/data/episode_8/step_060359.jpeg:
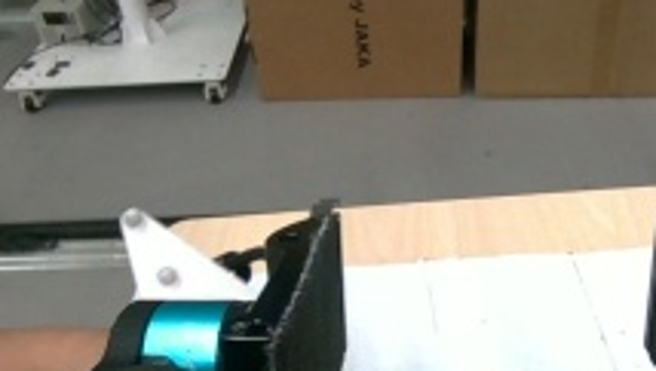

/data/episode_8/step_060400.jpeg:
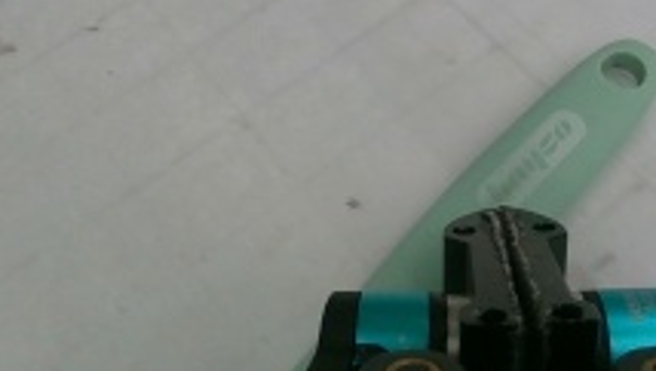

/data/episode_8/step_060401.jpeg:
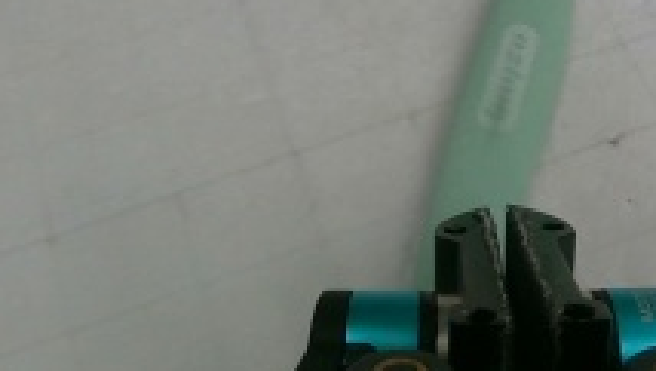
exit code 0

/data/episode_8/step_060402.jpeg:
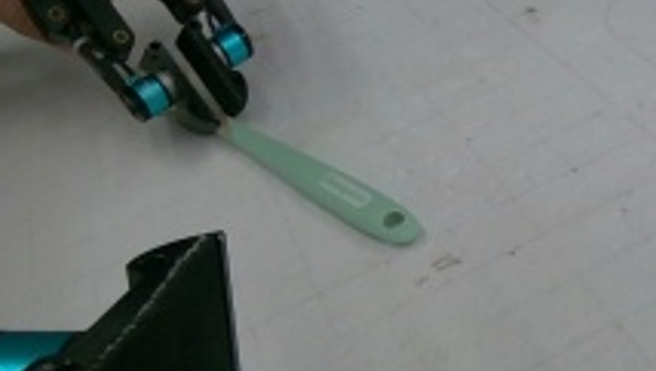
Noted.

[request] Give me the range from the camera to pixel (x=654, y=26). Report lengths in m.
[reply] roughly 0.26 m
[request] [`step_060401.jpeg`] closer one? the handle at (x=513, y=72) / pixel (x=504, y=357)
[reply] pixel (x=504, y=357)
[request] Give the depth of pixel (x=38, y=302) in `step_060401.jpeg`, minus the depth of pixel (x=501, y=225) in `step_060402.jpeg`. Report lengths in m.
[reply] -0.08 m
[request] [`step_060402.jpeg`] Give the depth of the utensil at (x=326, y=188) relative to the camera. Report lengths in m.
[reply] roughly 0.25 m
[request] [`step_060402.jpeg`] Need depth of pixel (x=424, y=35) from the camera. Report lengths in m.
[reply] roughly 0.31 m
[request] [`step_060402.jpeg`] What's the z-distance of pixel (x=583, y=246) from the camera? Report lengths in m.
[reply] roughly 0.19 m
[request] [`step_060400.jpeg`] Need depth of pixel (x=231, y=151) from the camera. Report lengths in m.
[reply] roughly 0.13 m
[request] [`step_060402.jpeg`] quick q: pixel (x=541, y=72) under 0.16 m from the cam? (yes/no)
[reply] no
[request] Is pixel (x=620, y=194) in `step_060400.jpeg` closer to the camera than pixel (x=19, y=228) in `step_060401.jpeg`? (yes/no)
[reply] yes
